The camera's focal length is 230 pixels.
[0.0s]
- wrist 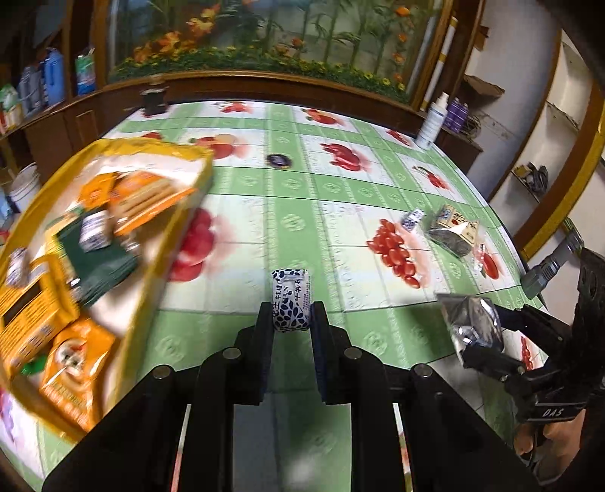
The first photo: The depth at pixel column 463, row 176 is 43.5 centimeters.
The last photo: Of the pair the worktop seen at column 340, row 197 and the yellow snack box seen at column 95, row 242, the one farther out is the worktop.
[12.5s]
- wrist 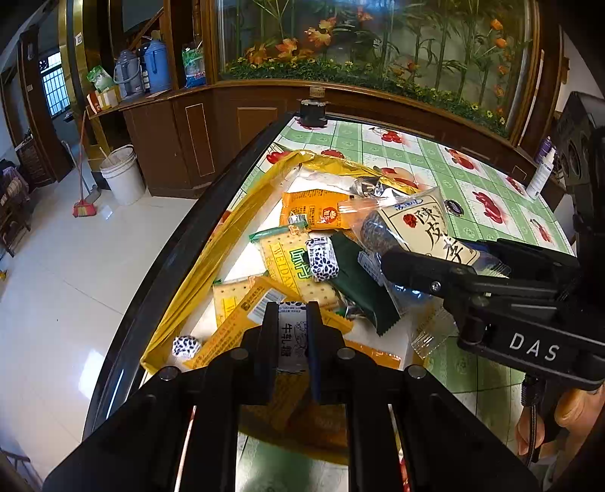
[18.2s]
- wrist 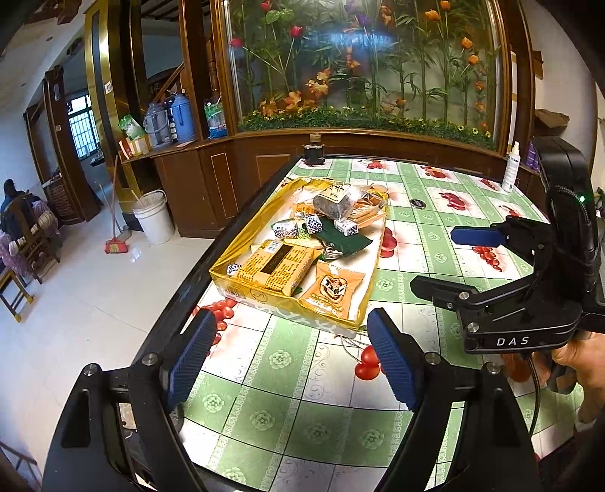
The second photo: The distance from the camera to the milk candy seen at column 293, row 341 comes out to 10.4 centimeters.
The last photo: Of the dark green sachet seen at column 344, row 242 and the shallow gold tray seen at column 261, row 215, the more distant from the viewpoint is the shallow gold tray.
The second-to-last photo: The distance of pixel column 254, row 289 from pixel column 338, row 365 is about 10.2 centimeters.
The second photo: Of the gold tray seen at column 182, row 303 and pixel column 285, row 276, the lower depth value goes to the gold tray seen at column 182, row 303.
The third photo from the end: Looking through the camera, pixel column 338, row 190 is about 28.6 centimeters away.
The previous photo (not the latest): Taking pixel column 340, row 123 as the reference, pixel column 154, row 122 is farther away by 54.8 centimeters.
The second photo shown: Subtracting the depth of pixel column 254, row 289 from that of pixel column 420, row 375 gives -10.4 centimeters.
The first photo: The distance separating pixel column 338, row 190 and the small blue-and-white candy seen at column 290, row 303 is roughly 20.6 centimeters.
